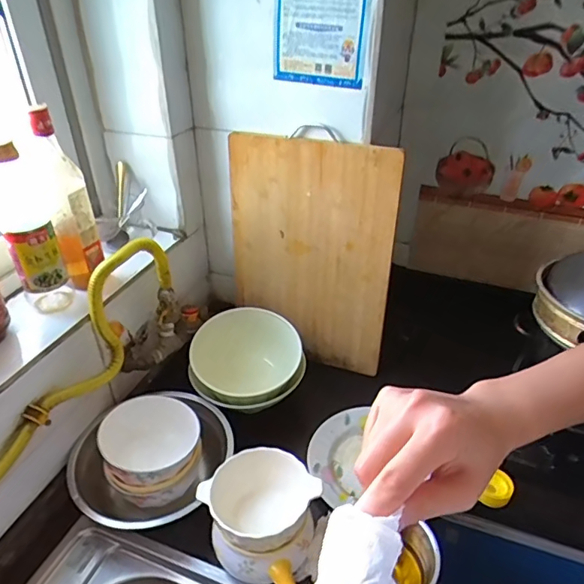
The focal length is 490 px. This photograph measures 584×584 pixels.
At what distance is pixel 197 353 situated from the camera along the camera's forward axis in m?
0.936

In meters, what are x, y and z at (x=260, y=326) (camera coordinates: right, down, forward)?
(-0.059, 0.065, 0.915)

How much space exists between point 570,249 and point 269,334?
2.266 feet

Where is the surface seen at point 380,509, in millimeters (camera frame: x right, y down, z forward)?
(45, 110, 248)

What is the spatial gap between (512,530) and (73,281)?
78.0 cm

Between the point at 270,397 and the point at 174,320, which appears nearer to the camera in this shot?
the point at 270,397

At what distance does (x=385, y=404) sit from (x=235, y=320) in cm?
63.9

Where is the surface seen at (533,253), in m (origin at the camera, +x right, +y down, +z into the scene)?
(0.544, -0.087, 1.108)

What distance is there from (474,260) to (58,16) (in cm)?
98.3

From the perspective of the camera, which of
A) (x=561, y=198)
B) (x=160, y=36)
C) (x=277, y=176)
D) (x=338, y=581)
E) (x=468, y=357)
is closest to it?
(x=338, y=581)

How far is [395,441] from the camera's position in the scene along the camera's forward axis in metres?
0.272

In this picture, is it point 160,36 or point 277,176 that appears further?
point 277,176

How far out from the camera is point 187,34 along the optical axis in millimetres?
802

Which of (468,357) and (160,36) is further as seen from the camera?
(468,357)

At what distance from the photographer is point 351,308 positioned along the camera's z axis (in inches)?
36.37

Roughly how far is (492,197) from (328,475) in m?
0.685

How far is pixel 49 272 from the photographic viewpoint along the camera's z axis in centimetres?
68.4

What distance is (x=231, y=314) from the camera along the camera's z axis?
92.0 cm

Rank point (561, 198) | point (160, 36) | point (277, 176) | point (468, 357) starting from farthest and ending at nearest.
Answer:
point (468, 357)
point (561, 198)
point (277, 176)
point (160, 36)

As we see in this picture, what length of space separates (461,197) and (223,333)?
60.0 cm

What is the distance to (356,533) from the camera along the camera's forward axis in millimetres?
238

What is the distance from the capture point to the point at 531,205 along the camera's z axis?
3.419 ft

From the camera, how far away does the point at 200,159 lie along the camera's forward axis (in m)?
0.919
